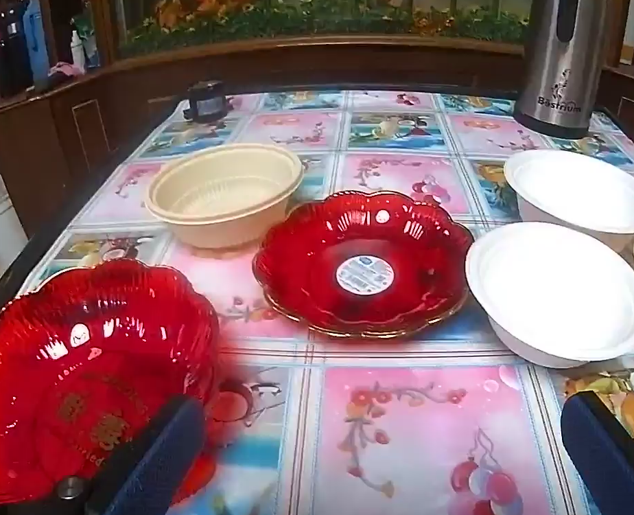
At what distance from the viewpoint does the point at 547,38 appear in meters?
0.470

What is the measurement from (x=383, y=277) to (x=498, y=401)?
0.424ft

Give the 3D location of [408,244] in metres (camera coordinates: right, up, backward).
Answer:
(0.074, 0.011, -0.338)

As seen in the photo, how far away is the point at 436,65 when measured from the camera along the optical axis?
1.244 m

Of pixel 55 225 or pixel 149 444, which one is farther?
pixel 55 225

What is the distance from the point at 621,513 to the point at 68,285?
32.3 cm

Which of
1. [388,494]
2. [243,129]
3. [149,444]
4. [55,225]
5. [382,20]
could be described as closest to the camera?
[149,444]

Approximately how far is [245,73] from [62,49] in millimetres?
766

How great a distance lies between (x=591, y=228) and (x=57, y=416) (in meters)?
0.411

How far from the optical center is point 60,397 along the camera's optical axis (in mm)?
237

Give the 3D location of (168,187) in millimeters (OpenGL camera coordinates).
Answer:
(-146, 68, -392)

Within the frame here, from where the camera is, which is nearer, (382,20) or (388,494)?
(388,494)

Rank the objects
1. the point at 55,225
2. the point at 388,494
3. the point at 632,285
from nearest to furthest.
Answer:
1. the point at 388,494
2. the point at 632,285
3. the point at 55,225

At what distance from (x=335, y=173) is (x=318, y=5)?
107.5cm

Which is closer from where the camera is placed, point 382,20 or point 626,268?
point 626,268

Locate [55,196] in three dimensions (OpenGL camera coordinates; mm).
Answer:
(-1067, 247, -1462)

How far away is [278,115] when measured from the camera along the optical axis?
2.028 feet

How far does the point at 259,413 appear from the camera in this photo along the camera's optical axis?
23.7 cm

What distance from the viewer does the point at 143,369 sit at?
0.848 ft

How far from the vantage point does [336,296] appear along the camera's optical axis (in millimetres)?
309

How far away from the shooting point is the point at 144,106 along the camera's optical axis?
1.391 m

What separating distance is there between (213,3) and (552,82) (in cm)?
114.7

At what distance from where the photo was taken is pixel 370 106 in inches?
24.55
